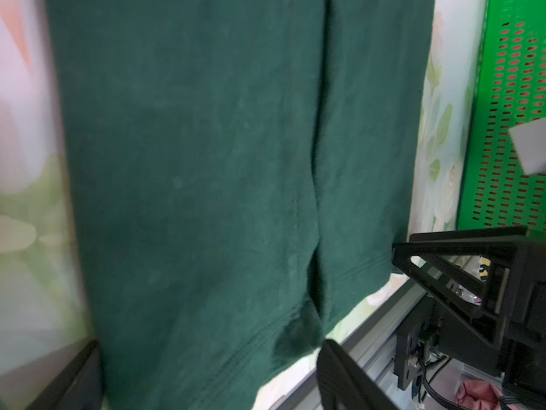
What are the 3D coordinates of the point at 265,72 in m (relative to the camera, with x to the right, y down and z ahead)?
(-0.004, -0.048, 0.114)

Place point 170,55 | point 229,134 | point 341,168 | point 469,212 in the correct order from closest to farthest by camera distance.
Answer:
point 170,55 → point 229,134 → point 341,168 → point 469,212

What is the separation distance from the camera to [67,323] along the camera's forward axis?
78 millimetres

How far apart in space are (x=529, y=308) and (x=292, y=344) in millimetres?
154

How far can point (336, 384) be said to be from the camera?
90 mm

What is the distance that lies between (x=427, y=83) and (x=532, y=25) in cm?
20.3

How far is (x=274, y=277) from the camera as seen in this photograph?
140 millimetres

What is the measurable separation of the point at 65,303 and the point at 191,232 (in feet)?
0.143

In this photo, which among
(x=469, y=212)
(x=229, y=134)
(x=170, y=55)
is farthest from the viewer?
(x=469, y=212)

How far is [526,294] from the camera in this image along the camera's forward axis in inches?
8.56

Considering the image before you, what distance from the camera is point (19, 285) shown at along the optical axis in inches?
2.68

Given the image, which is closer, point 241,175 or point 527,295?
point 241,175

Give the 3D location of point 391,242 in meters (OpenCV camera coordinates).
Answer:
(0.088, 0.026, 0.253)

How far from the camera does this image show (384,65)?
0.623 ft

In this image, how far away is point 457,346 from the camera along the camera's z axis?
39.0 centimetres

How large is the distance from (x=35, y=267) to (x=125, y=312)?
0.098ft

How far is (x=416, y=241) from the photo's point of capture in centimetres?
26.7

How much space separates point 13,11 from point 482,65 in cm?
48.8

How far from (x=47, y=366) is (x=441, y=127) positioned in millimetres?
366

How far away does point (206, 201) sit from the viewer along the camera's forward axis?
0.104 metres

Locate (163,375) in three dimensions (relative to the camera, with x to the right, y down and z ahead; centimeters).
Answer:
(-3.9, 5.7, 10.2)

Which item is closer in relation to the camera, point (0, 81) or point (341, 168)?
point (0, 81)

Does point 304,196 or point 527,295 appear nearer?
point 304,196
